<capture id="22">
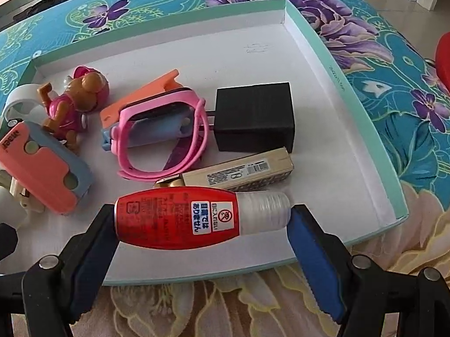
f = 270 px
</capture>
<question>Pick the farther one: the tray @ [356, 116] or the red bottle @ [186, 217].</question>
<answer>the tray</answer>
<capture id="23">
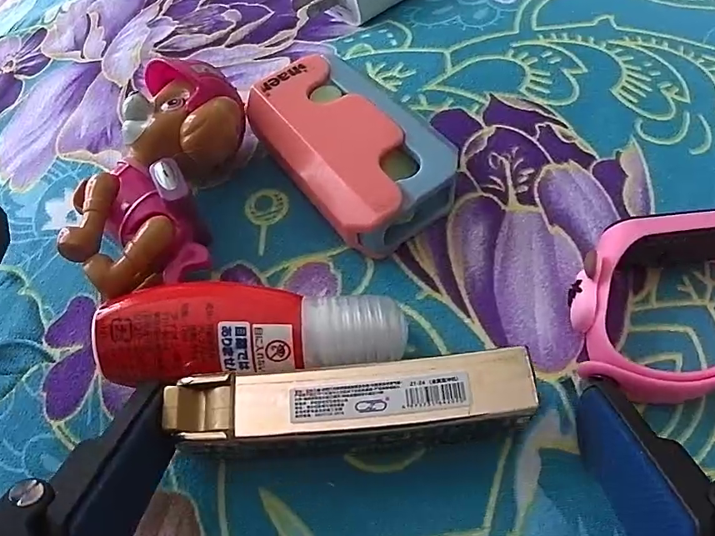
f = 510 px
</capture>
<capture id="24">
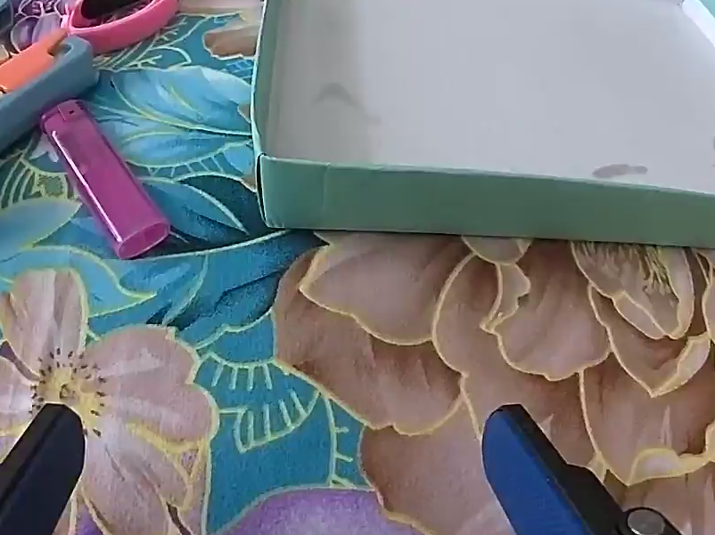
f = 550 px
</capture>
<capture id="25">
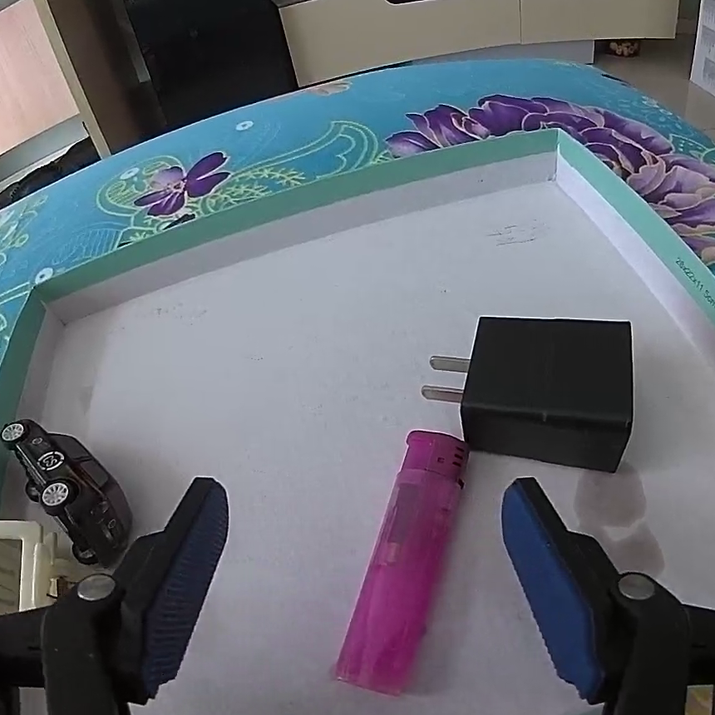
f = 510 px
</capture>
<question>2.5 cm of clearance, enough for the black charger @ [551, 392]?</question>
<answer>no</answer>
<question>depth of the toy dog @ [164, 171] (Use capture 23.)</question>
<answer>I'd say 12.8 cm.</answer>
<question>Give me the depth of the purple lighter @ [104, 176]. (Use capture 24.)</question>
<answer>Maybe 18.0 cm.</answer>
